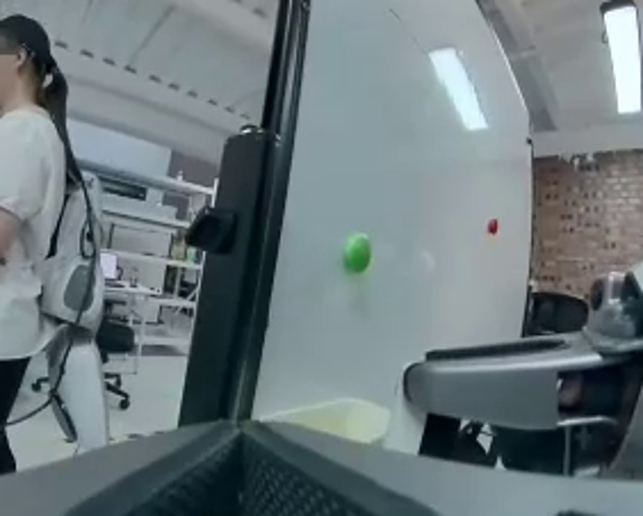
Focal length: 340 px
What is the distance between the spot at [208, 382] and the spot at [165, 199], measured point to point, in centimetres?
493.2 cm

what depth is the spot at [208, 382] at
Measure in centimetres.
20.2 cm

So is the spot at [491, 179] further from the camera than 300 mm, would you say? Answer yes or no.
Yes

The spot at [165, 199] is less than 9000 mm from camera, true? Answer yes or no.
Yes

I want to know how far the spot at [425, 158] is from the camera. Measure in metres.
0.435 m

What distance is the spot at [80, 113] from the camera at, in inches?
133.0 in

